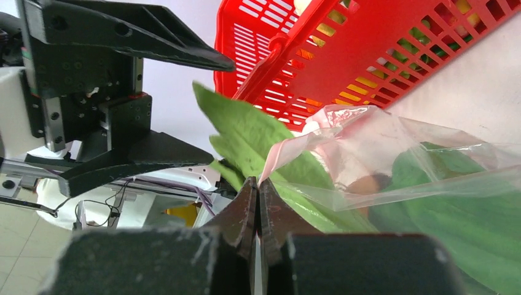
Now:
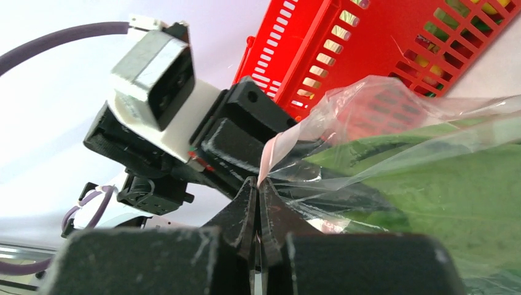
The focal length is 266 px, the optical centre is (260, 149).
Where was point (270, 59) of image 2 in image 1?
out of view
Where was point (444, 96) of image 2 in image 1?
[467, 49]
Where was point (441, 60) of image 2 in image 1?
[485, 7]
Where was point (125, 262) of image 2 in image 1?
on the gripper
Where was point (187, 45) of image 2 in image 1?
out of view
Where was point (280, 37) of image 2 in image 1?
out of view
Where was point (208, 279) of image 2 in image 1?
on the gripper
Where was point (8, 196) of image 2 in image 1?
out of view
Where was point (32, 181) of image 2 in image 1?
out of view
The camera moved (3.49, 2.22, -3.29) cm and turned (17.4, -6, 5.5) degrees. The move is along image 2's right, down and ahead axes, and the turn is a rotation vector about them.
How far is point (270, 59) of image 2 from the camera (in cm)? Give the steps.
Match in image 1: out of view, so can't triangulate
Depth ≈ 58.1 cm
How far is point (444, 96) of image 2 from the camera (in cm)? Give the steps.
Match in image 1: (467, 49)
Lens distortion: small
With the camera's turn undone = (467, 49) rotated by (-17.4, 6, -5.5) degrees = (490, 109)
Parallax in x = 490 − 444 = 46 px
Pixels from centre = 490 − 260 = 230 px
Depth = (focal length × move right − pixels from centre × move ahead) / parallax = (266 × 3.49 − 230 × (-3.29)) / 46 = (928.34 − (-756.7)) / 46 = 1685.04 / 46 = 36.6 cm
